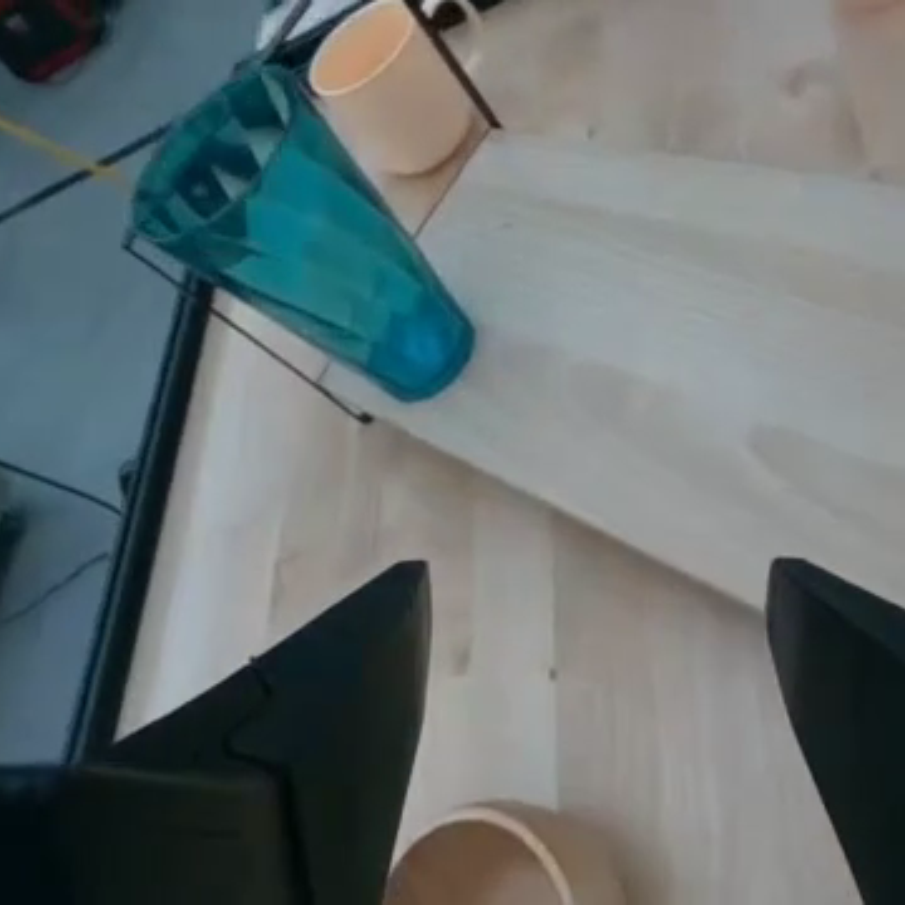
Input: Quick one: fingertip distance to the tall teal translucent tumbler seen at column 257, row 202? (in inches)
Output: 9.9
